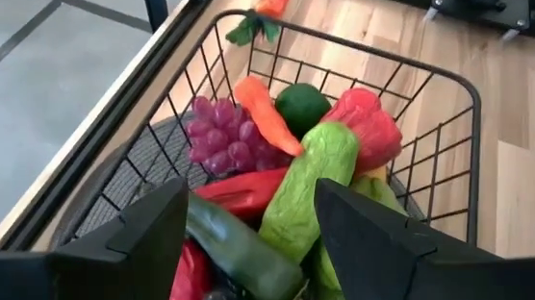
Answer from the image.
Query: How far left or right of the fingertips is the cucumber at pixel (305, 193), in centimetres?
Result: Roughly 4.1 cm to the right for the cucumber at pixel (305, 193).
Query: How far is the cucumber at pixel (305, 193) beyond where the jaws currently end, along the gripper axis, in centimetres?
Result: The cucumber at pixel (305, 193) is 8.7 cm ahead.
